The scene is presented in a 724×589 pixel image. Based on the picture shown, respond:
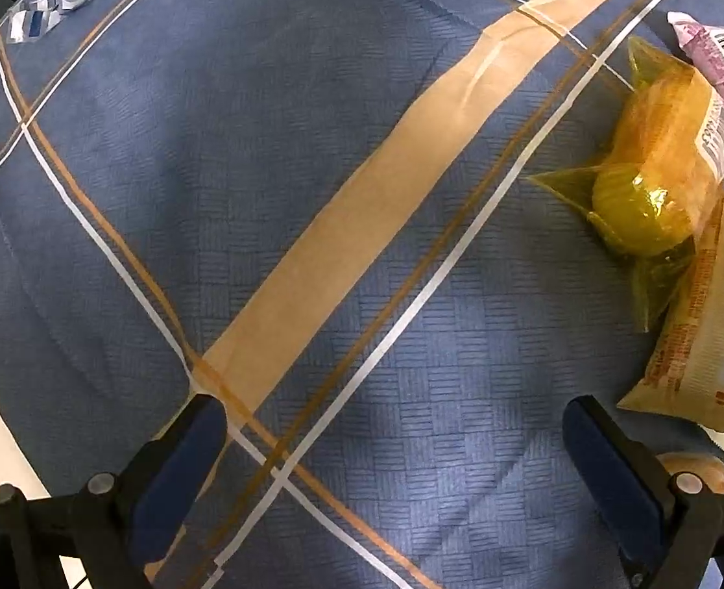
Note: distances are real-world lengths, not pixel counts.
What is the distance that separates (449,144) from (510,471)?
117 millimetres

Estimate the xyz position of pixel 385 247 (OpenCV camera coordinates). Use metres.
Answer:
(0.008, -0.016, 0.131)

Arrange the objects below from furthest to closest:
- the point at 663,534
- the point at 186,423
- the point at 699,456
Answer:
the point at 699,456
the point at 186,423
the point at 663,534

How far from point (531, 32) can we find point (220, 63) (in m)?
0.138

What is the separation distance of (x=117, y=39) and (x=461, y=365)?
0.233m

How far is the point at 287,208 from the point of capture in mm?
134

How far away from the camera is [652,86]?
0.323 ft

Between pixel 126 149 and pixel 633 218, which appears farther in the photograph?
pixel 126 149

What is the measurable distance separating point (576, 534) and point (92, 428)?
0.193 metres

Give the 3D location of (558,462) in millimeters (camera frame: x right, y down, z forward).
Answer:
(68, 60, 119)

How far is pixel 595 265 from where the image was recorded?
126mm

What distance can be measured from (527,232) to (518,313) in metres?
0.029

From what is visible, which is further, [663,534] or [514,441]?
[514,441]

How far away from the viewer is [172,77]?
14.6cm

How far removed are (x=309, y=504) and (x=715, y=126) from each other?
186mm

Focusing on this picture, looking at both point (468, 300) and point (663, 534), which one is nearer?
point (663, 534)

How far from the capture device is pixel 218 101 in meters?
0.142

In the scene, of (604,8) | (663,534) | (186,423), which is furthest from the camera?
(604,8)

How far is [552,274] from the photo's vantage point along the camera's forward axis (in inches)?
4.98

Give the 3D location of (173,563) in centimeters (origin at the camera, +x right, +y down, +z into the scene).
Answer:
(-7.8, 10.7, 12.0)

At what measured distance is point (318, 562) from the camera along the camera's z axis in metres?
0.119

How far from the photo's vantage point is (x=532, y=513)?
0.385ft

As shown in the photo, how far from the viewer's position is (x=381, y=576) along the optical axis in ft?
0.384
